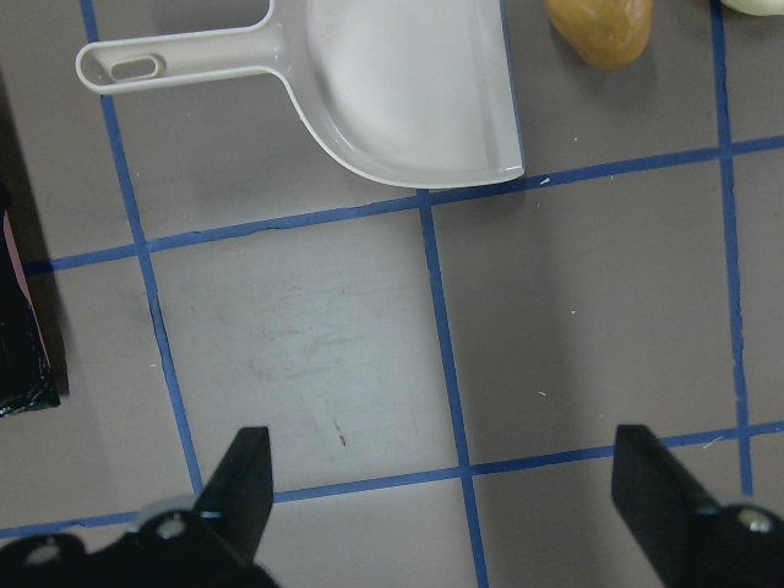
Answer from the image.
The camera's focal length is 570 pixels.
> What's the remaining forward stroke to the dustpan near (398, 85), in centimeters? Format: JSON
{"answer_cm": 32.2}
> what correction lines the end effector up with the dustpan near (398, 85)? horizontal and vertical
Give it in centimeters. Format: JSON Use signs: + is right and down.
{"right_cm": -2.1, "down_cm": -13.7}
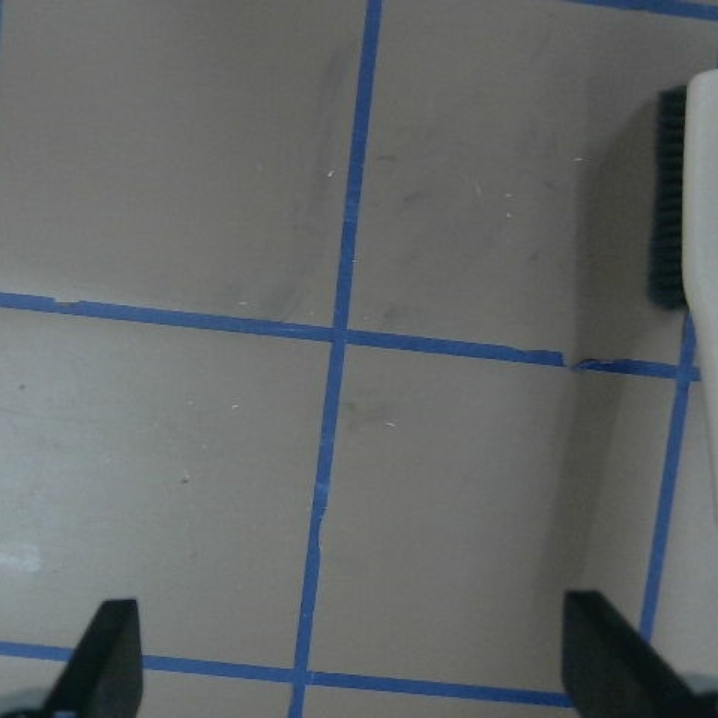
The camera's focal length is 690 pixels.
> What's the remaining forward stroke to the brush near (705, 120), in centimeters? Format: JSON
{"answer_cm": 27.0}
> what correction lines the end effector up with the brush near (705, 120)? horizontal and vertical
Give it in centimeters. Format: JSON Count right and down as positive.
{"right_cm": 22.8, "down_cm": -17.4}
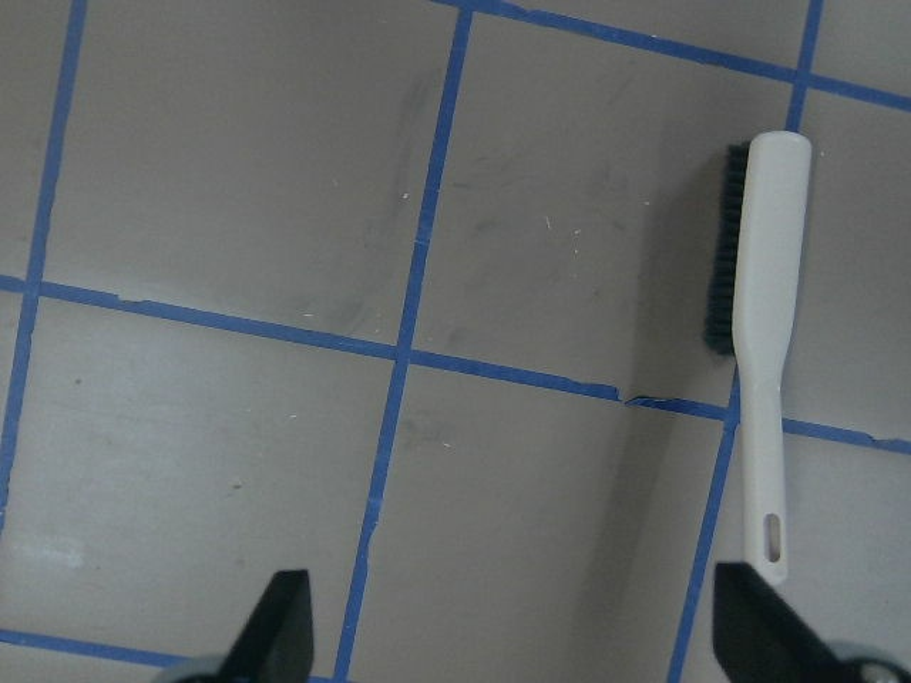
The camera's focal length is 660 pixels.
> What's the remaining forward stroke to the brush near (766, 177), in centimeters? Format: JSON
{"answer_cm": 26.1}
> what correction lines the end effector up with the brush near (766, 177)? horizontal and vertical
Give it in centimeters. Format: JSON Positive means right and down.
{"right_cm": 17.5, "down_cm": -13.4}
